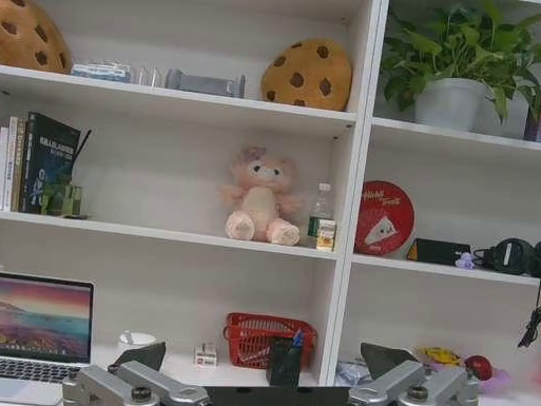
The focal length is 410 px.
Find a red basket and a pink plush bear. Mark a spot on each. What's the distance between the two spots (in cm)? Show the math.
Red basket: at (247, 332), depth ≈ 110.2 cm
Pink plush bear: at (259, 199), depth ≈ 113.5 cm
Gap across the image ≈ 36.1 cm
Depth gap = 113.5 - 110.2 = 3.3 cm
Straight-line distance = sqrt(gap across the image^2 + depth gap^2) = sqrt(36.1^2 + 3.3^2) = 36.3 cm
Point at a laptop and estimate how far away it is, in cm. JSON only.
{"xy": [24, 324], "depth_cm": 93.9}
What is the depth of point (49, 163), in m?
1.111
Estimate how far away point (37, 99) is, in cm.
116.4
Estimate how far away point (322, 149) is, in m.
1.248
